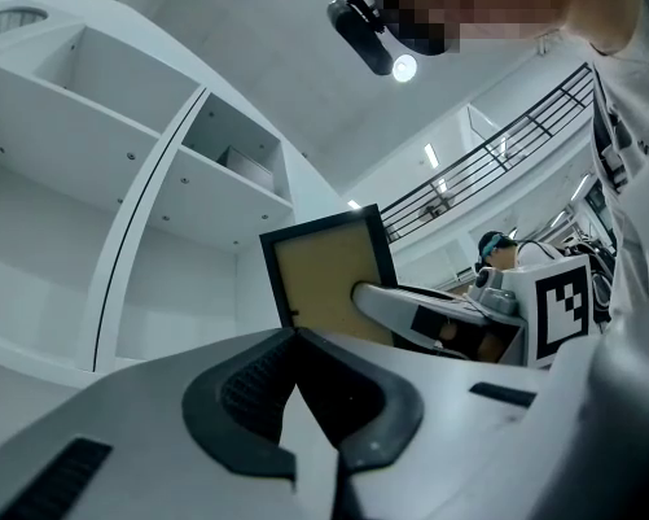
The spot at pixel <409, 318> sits 14.2 centimetres from the camera.
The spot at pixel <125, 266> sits 13.5 centimetres from the camera.
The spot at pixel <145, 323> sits 28.1 centimetres from the camera.
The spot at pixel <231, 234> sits 42.8 centimetres from the camera.
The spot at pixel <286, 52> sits 175.8 centimetres from the camera.
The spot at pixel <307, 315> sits 18.3 centimetres from the camera.
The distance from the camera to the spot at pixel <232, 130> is 45.5 centimetres.
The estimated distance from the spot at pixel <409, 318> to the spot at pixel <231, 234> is 41.6 centimetres.
